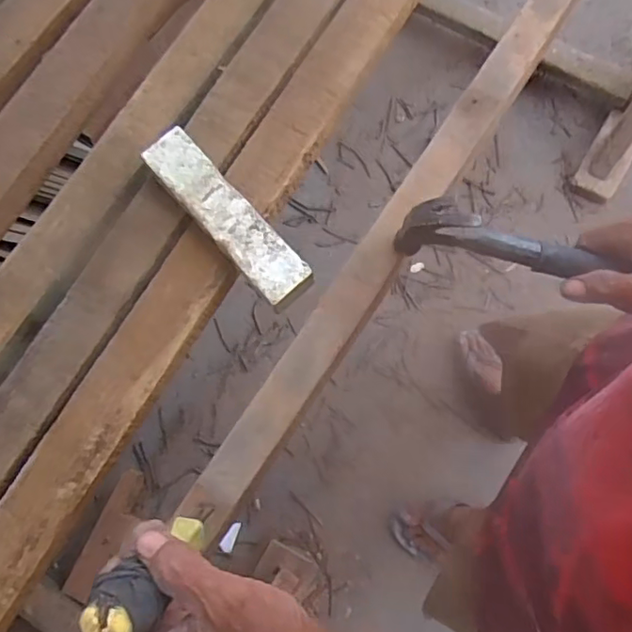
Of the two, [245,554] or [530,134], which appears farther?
[530,134]

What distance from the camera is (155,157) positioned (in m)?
0.549

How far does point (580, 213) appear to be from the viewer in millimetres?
1419

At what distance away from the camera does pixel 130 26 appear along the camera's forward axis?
0.682m

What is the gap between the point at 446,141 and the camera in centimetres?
54.2

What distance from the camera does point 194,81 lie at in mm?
638

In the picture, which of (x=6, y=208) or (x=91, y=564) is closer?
(x=6, y=208)

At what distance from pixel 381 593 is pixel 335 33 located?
3.365 ft

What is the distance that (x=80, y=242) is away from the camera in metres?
0.577

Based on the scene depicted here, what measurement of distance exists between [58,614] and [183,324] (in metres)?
0.906

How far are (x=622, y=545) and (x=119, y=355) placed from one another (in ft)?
1.403

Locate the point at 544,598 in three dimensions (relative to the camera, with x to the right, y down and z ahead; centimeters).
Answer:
(16.9, 21.0, 43.5)

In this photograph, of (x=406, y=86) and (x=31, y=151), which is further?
(x=406, y=86)

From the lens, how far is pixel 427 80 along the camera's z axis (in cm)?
145.3

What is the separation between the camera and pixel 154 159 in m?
0.549

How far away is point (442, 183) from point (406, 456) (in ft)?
2.695

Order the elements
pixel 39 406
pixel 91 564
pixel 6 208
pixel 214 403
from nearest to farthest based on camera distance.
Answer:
pixel 39 406 → pixel 6 208 → pixel 91 564 → pixel 214 403

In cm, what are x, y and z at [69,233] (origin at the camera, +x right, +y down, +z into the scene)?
(-24.4, -8.1, 57.9)

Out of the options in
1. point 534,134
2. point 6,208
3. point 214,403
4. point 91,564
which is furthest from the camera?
point 534,134

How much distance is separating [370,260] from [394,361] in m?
0.795

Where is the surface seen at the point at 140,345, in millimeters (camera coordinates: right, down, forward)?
(-165, 28, 552)

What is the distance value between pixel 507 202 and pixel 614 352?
96.8 centimetres

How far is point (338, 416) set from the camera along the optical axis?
1254 mm
